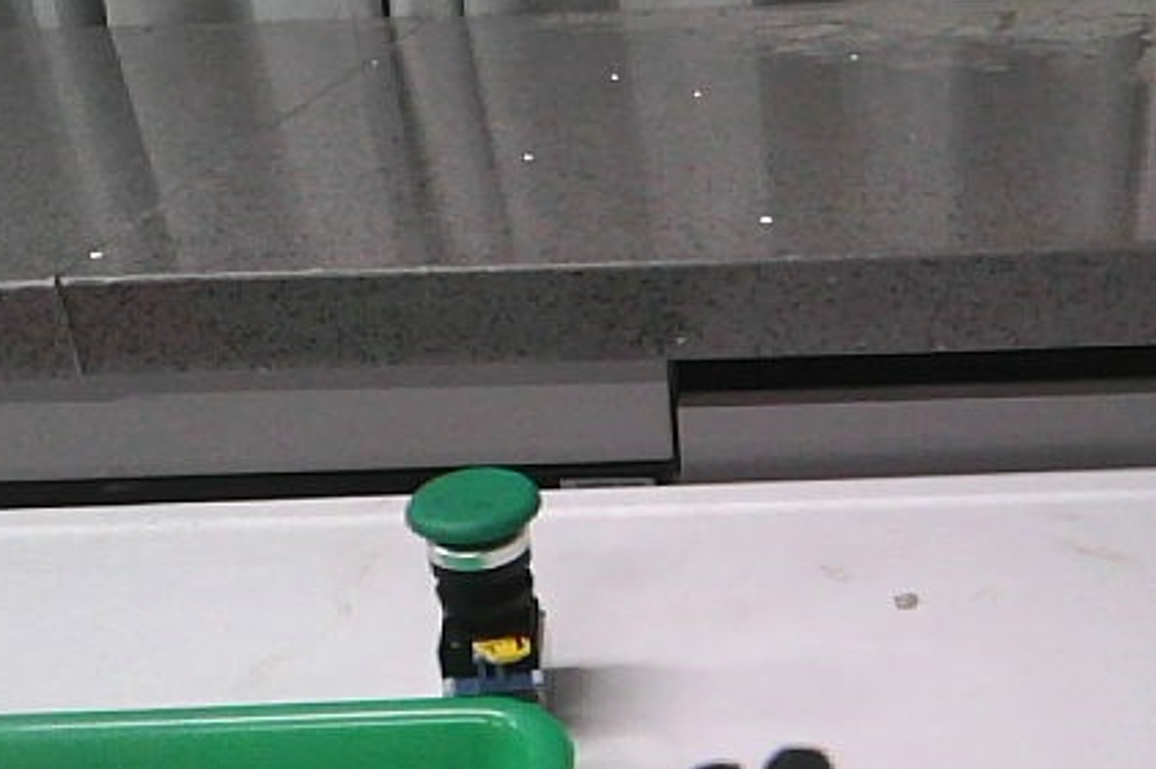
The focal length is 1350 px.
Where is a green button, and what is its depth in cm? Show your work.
Location: (476, 506)
Endpoints: (407, 508), (536, 508)
Apparent size = 536 - 407 = 129 px
Real size ≈ 3.7 cm
Depth = focal length * real size / apparent size = 1350 * 3.7 / 129 = 38.7 cm
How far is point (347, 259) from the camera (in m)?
0.527
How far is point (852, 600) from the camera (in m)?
0.480
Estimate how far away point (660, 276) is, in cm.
51.1
